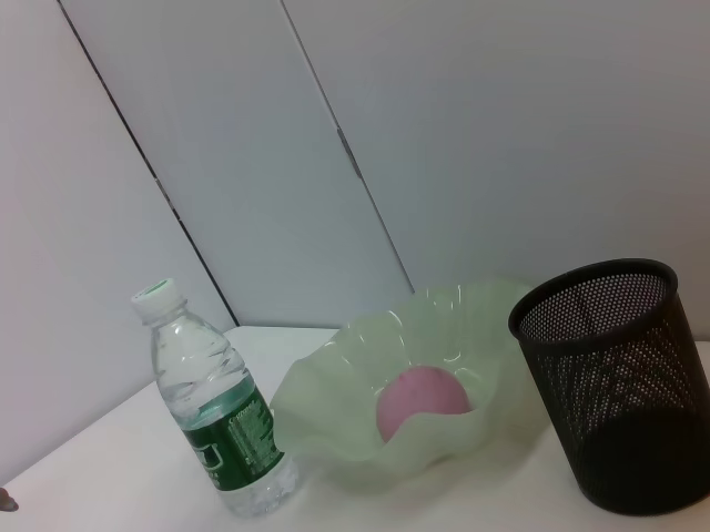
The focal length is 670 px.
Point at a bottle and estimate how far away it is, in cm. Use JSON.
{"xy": [211, 394], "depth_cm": 45.4}
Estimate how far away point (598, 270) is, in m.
0.368
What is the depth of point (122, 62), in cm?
79.2
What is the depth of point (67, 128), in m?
0.821
